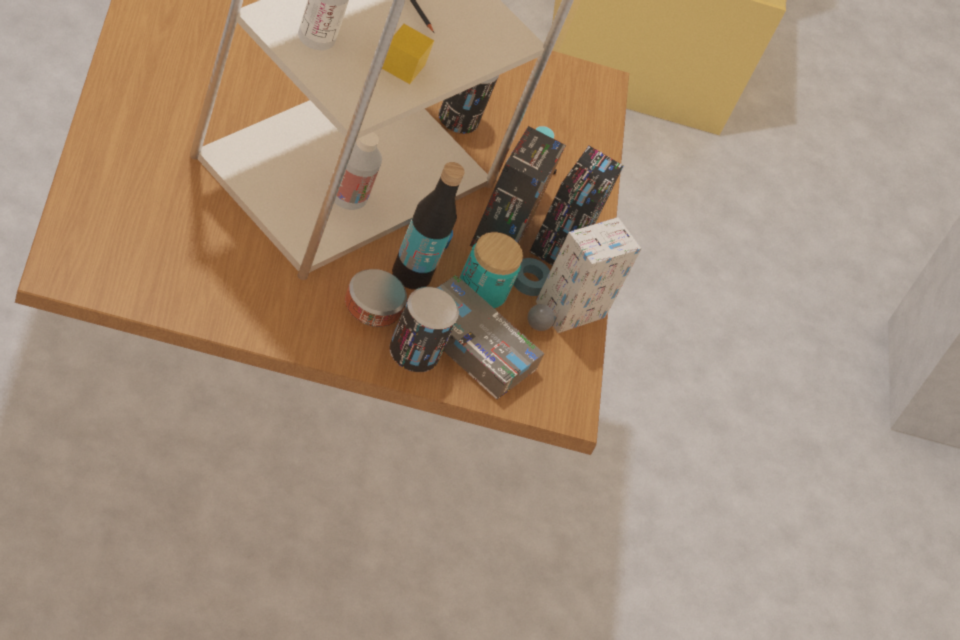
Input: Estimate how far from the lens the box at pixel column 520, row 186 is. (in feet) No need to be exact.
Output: Close to 11 feet.
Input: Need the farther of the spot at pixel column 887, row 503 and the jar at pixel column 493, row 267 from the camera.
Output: The spot at pixel column 887, row 503 sits farther back.
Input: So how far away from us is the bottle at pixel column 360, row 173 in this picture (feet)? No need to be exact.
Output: The depth is 11 feet.
